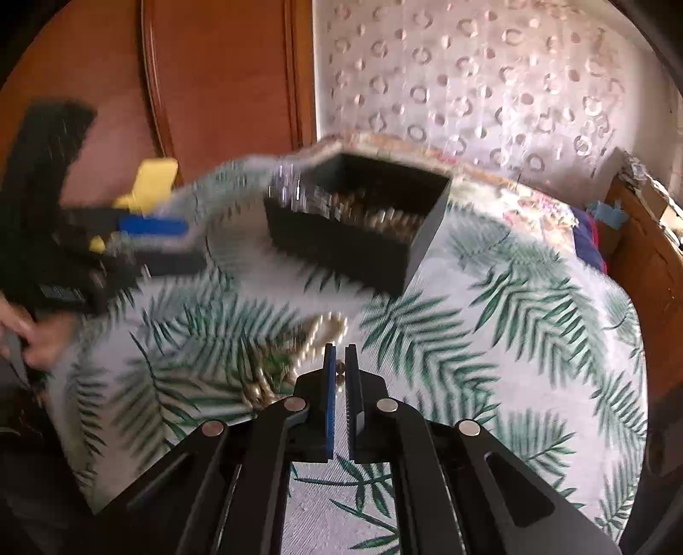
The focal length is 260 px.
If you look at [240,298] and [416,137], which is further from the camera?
[416,137]

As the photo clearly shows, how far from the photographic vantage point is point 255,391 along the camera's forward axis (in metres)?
0.150

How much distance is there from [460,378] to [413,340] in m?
0.042

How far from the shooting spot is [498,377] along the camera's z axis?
0.485 feet

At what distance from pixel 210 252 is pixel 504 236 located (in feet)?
1.038

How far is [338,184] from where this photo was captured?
27.7 cm

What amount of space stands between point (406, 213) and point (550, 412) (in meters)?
0.228

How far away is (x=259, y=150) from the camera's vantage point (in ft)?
3.465

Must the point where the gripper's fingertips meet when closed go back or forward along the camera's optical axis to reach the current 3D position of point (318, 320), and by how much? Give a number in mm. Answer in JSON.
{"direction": "forward", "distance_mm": 54}

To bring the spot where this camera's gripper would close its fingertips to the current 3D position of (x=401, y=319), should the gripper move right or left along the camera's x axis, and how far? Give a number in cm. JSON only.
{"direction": "right", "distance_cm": 4.3}

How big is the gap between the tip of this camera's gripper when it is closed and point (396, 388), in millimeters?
47

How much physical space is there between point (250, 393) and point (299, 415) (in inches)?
3.56

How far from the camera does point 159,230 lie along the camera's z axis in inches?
6.80

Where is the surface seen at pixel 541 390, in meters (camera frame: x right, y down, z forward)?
(0.143, 0.073, 0.136)

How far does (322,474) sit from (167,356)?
5.52 inches

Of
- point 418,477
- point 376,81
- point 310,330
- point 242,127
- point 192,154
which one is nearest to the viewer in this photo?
point 418,477

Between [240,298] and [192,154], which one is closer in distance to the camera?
[240,298]

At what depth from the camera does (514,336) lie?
16.7 cm

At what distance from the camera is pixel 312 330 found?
0.177m

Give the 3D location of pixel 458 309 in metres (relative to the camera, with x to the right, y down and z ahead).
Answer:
(0.091, 0.017, 0.188)

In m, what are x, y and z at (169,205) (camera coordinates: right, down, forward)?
(-0.262, -0.127, 0.328)

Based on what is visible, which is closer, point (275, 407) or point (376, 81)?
point (275, 407)

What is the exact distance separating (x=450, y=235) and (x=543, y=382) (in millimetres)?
169

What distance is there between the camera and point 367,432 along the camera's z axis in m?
0.073

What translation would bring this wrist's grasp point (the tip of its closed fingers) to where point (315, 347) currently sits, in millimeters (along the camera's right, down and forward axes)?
(-18, 3, 42)

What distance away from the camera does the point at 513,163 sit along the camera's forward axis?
1.440 metres

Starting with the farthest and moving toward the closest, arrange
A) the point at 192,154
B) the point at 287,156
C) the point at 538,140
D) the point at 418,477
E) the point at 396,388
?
the point at 538,140, the point at 287,156, the point at 192,154, the point at 396,388, the point at 418,477
